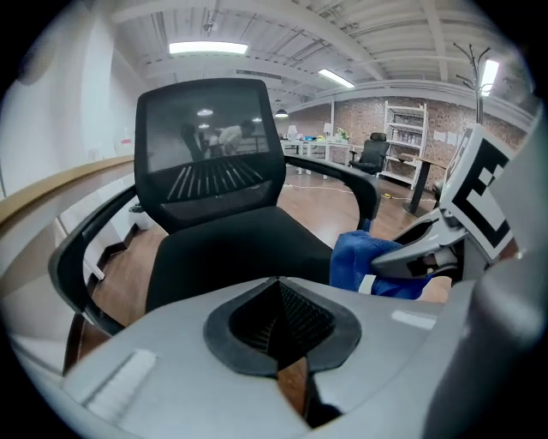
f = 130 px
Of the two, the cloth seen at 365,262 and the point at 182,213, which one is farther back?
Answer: point at 182,213
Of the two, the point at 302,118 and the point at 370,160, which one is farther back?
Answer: point at 302,118
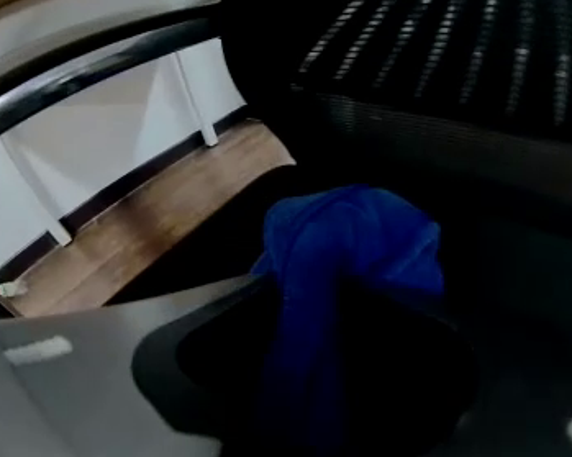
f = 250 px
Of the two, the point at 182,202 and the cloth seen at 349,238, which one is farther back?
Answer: point at 182,202
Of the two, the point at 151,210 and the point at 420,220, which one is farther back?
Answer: point at 151,210
